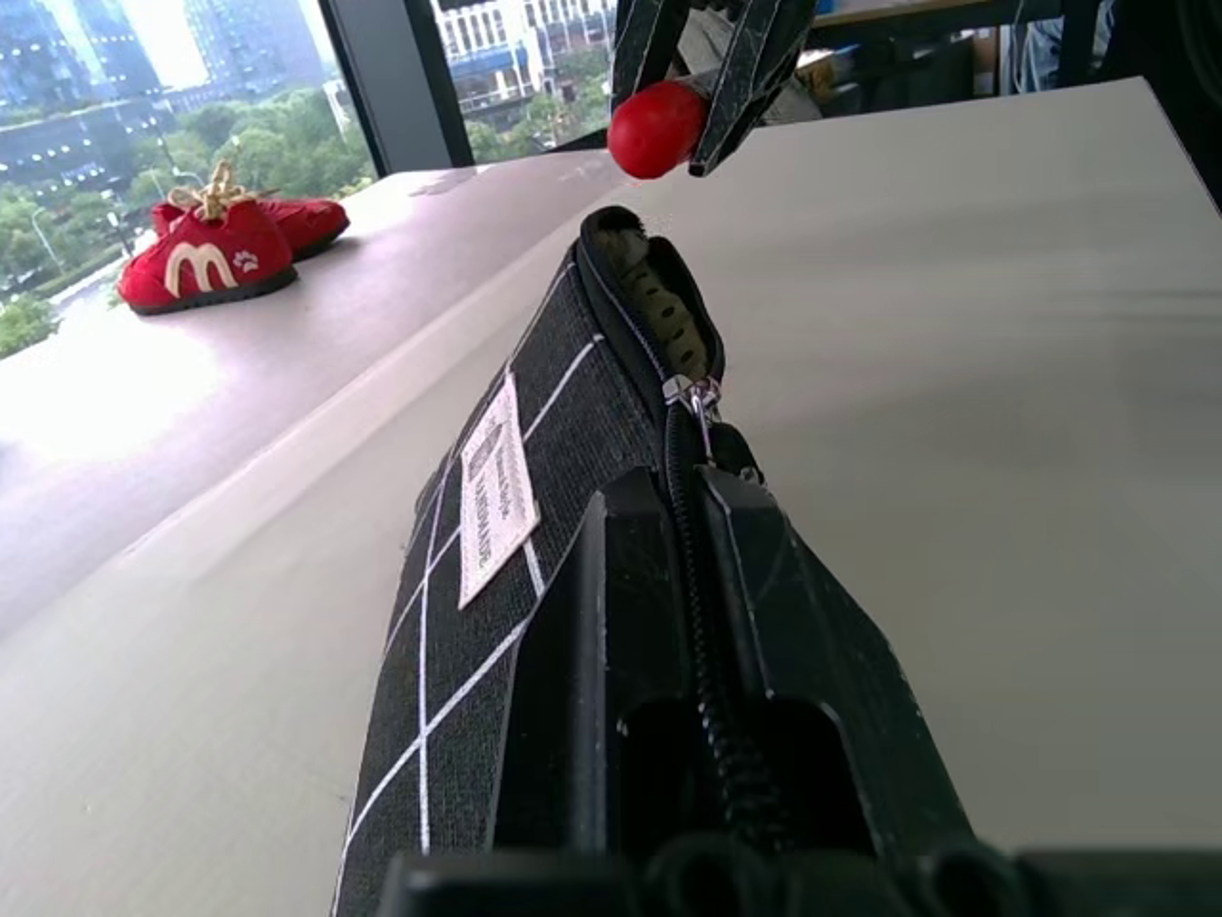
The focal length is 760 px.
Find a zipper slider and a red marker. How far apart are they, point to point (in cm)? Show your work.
Zipper slider: at (697, 396), depth ≈ 12.1 cm
Red marker: at (655, 128), depth ≈ 16.0 cm
Gap across the image ≈ 6.2 cm
Depth gap = 16.0 - 12.1 = 3.9 cm
Distance = √(gap across the image² + depth gap²) = √(6.2² + 3.9²) = 7.3 cm
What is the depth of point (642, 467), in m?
0.107
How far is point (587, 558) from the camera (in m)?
0.074
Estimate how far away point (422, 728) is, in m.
0.141
